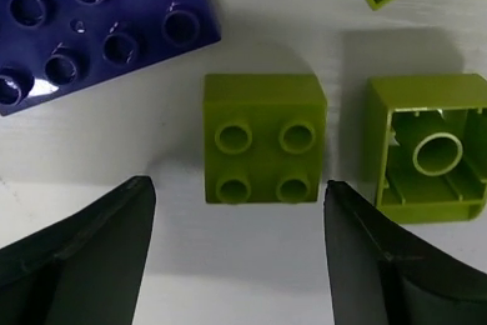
> Is the purple brick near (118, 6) less than 80 mm away from the gripper tips or not?
yes
